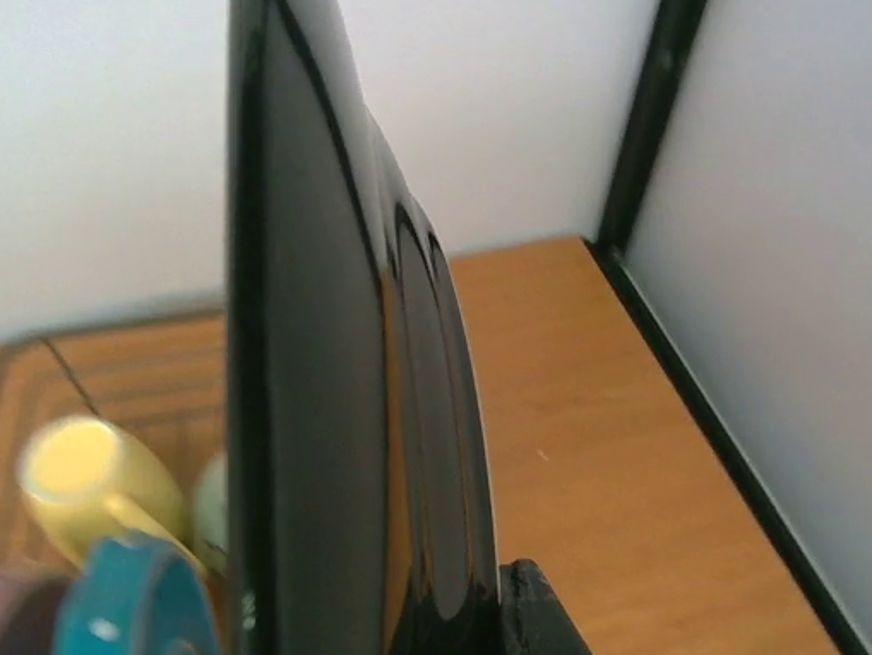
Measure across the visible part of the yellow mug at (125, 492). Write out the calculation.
Real size: about 9.5 cm
Opposite edges: (21, 487), (182, 495)
Apparent size = sqrt((182 - 21)^2 + (495 - 487)^2) = 161 px
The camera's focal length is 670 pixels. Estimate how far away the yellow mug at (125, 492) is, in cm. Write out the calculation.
Distance = focal length * real size / apparent size = 670 * 9.5 / 161 = 39.5 cm
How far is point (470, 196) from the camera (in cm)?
63.6
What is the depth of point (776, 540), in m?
0.53
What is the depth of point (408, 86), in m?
0.53
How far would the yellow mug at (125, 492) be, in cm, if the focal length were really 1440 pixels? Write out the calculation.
Distance = focal length * real size / apparent size = 1440 * 9.5 / 161 = 85.0 cm
